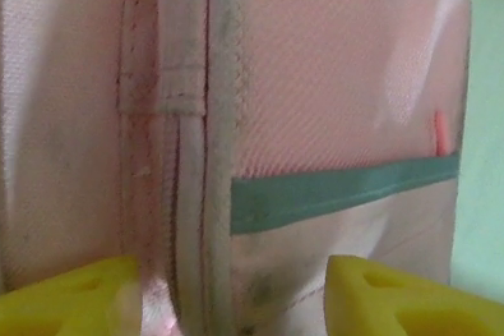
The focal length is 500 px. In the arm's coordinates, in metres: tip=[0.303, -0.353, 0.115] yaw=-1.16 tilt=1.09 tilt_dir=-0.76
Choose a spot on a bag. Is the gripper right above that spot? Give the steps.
Bag: pixel (190, 37)
Going straight down, the gripper lands at: (232, 282)
Gap right in the picture ≈ -0.008 m
Gap up in the picture ≈ 0.045 m
Picture right, in the arm's axes = (cos(yaw), sin(yaw)) = (cos(-1.16), sin(-1.16)) = (0.399, -0.917)
Picture up, in the arm's axes = (-sin(yaw), cos(yaw)) = (0.917, 0.399)
Move = gap right × picture right + gap up × picture up = -0.008 × (0.399, -0.917) + 0.045 × (0.917, 0.399) = (0.038, 0.025) m
New position = tip + move = (0.303, -0.353) + (0.038, 0.025) = (0.341, -0.328) m
Length of the move = √(0.038² + 0.025²) = 0.045 m
Lined up (within 0.02 m)? 0.045 ≥ 0.02, so no
